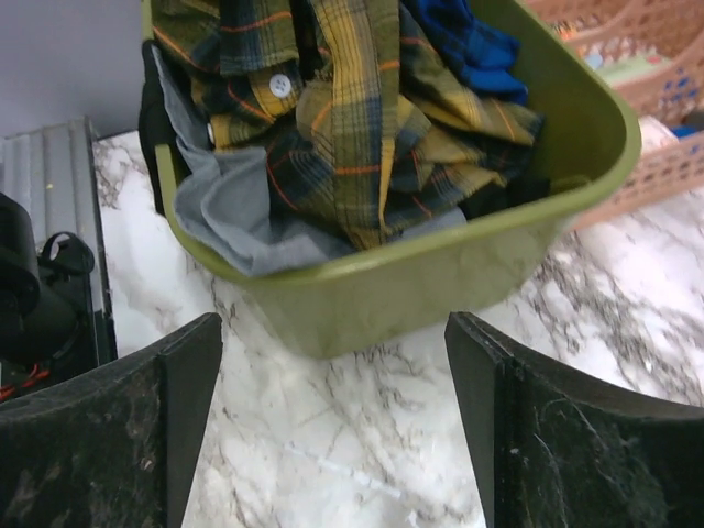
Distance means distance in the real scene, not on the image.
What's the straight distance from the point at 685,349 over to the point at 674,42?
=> roughly 14.6 inches
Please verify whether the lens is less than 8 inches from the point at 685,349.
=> nope
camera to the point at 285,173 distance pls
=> roughly 10.3 inches
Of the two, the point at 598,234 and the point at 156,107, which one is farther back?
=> the point at 598,234
